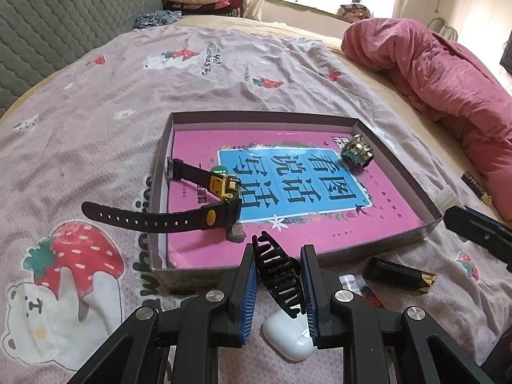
the small metallic jar how wide
Report lengths in mm.
42mm.
The white earbud case or the pink duvet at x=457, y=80, which one's closer?
The white earbud case.
Measure how far the shallow grey box at x=164, y=157 and the small metallic jar at x=357, y=152 are from each other. Report lengths in mm.
238mm.
